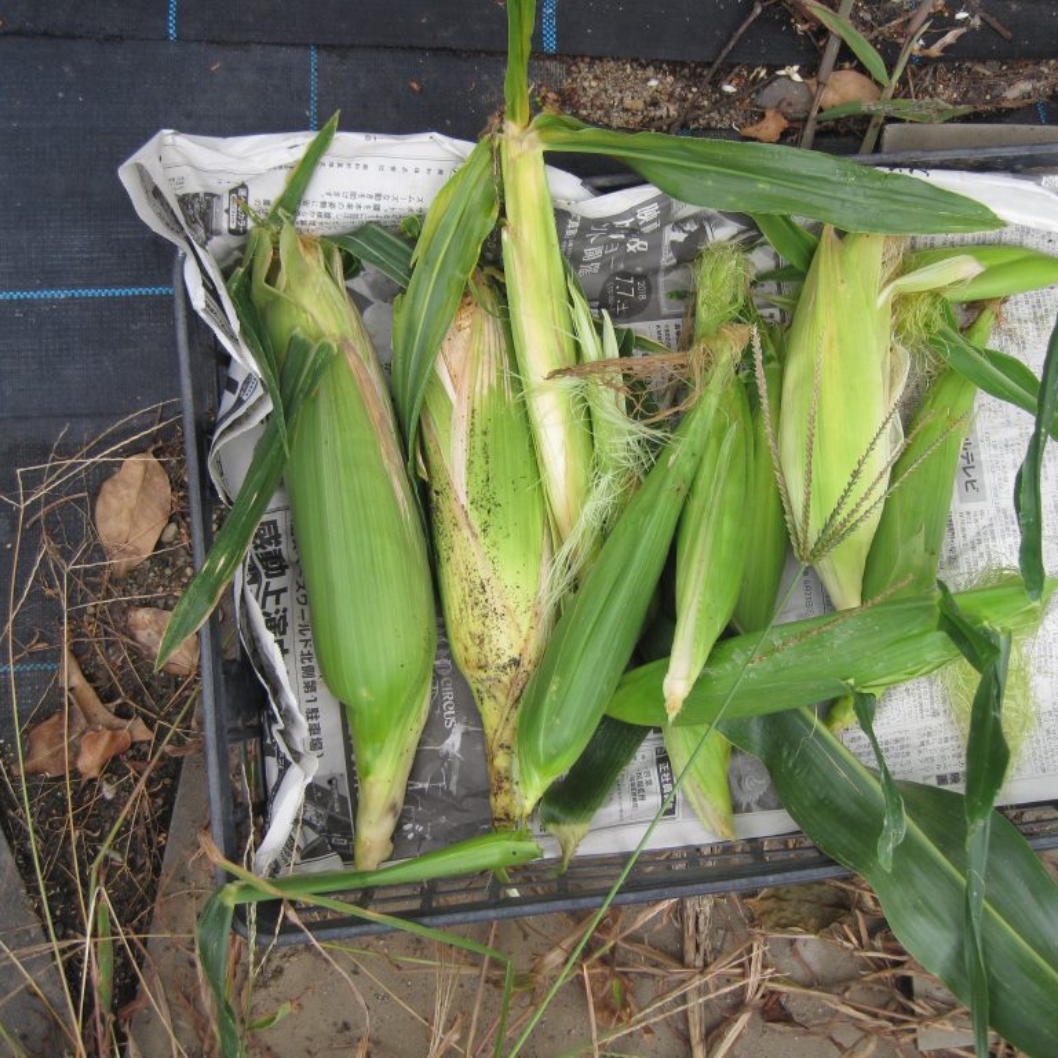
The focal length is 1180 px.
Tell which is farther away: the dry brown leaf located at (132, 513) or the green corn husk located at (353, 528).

dry brown leaf

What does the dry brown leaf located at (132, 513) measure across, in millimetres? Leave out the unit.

37

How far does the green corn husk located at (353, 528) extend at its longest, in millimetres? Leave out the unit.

276

